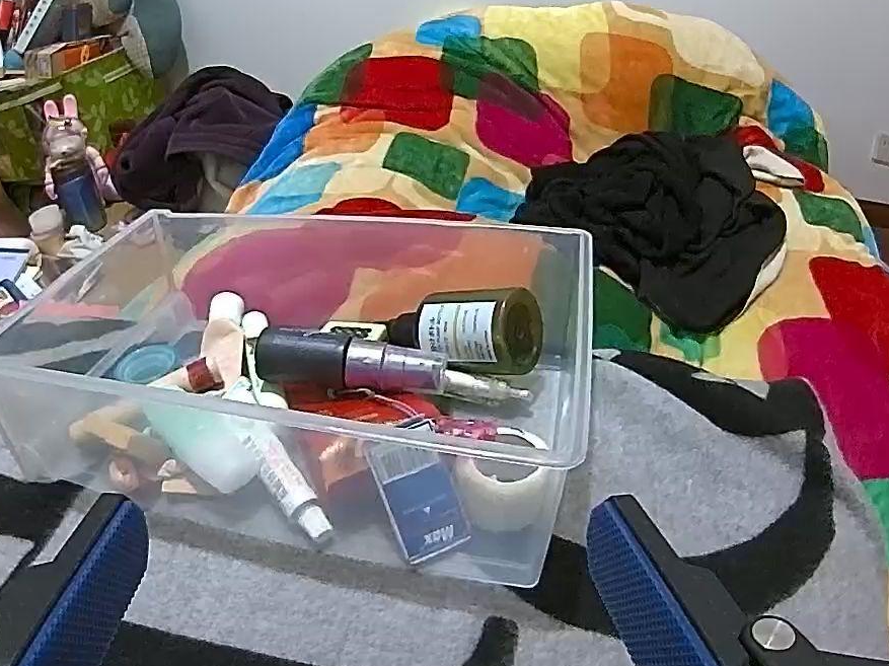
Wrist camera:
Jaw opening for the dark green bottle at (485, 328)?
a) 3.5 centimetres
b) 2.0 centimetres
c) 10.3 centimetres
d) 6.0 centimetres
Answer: a
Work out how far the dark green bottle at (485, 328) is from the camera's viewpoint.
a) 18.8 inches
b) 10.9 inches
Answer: b
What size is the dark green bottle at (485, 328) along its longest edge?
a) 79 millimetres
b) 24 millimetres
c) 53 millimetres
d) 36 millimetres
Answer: a
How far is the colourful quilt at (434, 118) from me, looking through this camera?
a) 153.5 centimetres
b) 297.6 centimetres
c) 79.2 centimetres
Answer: c
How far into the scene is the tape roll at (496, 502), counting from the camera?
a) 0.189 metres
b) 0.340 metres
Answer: a
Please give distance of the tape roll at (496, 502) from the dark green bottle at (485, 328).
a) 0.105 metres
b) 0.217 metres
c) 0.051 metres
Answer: a
